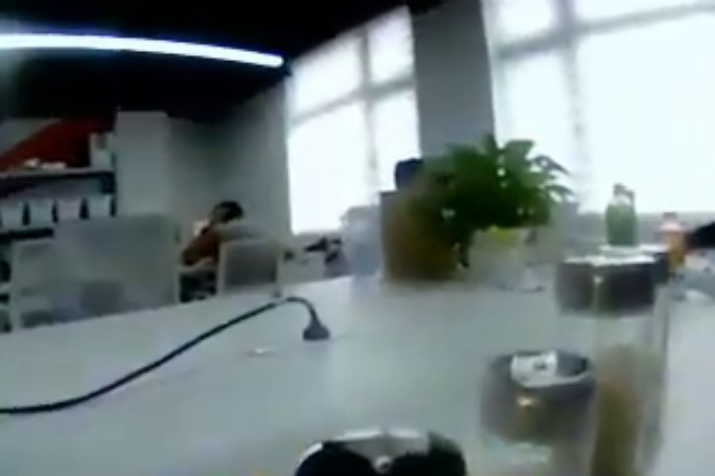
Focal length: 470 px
Operator: Taking x to grow rightward, would the offset dx = x_centre - x_object for the potted plant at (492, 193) be positive or negative?
Robot: Negative
Operator: If a laser pointer's dot moved from the potted plant to the long light strip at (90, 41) on a screen displaying this picture, would it travel right or left?
Robot: Left
Operator: If a scanner read this picture from top to bottom, which of the long light strip or the potted plant would get scanned last?
Robot: The potted plant
Operator: After mirroring the image left-to-right, which would appear higher, the potted plant or the long light strip?
Robot: The long light strip
Operator: A shout from the camera bounces off each object. Which of the potted plant or the long light strip sends its echo back slower?
Robot: The long light strip
Operator: Which half of the photo should I crop off to remove the long light strip, left or right?
Robot: Left
